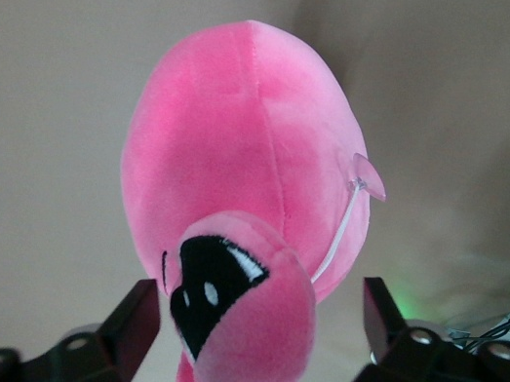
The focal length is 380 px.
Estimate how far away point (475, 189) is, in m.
0.637
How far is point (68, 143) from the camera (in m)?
0.561
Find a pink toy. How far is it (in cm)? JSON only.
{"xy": [248, 176], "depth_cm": 15.8}
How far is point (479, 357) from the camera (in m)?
0.100
